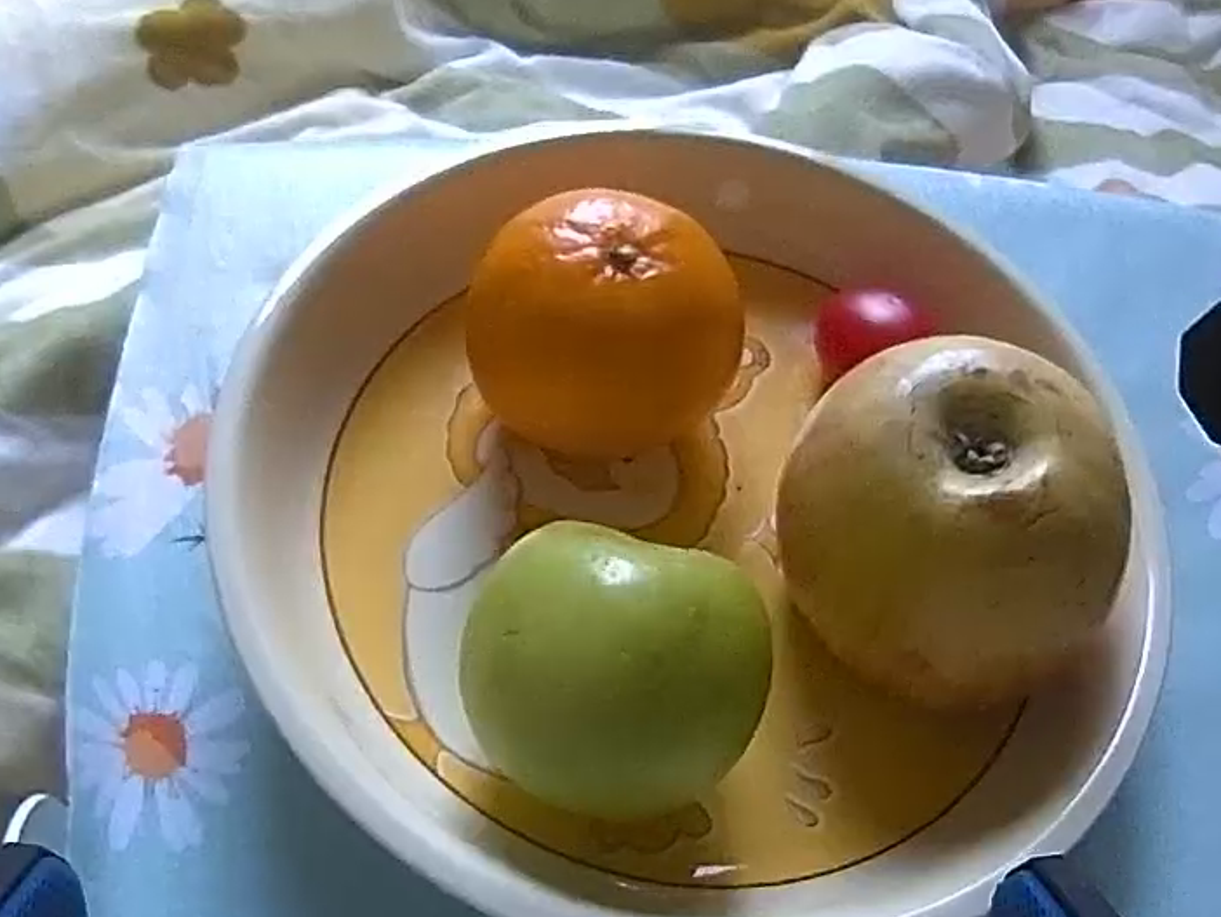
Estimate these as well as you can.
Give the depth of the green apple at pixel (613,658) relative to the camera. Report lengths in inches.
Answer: 6.5 in.
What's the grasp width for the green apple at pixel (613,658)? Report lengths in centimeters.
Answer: 5.2 cm.
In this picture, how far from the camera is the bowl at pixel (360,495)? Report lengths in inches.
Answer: 9.0 in.
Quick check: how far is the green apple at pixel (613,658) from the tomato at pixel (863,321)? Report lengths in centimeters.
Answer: 12.0 cm.
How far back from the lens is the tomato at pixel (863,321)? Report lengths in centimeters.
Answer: 23.8 cm.
